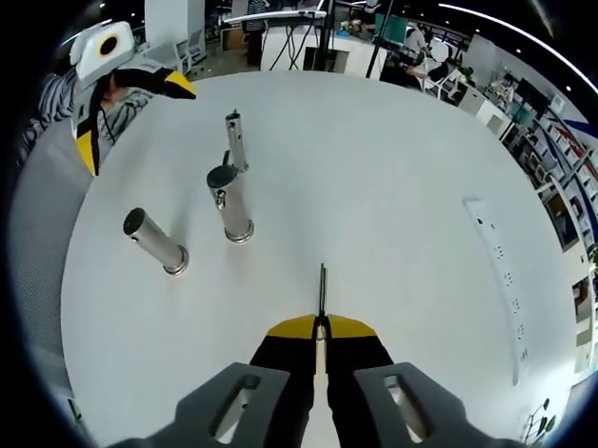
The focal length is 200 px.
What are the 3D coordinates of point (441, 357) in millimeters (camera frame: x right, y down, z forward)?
(122, 117, 114)

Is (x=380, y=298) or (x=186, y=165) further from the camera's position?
(x=186, y=165)

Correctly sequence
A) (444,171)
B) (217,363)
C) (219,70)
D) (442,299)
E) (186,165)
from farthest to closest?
(219,70) → (444,171) → (186,165) → (442,299) → (217,363)

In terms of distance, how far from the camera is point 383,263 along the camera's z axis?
159 mm

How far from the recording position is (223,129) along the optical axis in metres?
0.242

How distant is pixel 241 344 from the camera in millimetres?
120

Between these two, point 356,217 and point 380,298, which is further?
point 356,217

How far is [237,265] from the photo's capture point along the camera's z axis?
0.150 metres

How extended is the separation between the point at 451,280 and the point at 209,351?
22.3 centimetres

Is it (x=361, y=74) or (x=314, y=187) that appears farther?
(x=361, y=74)

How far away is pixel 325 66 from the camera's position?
6.463 feet

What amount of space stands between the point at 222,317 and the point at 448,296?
19.8 cm

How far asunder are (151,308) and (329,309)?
146mm

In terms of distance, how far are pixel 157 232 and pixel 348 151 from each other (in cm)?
21.8

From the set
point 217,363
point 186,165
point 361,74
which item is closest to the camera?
point 217,363

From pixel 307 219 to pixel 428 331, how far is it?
0.148 m

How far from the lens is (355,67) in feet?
4.616

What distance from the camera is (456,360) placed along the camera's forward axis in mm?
110

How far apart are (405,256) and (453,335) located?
0.314 ft

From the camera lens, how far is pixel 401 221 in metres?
0.184

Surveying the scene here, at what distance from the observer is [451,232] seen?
182mm

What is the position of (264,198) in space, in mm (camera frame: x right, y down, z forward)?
(-32, -24, 185)

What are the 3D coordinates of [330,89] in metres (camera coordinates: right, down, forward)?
(0.061, -0.275, 0.342)
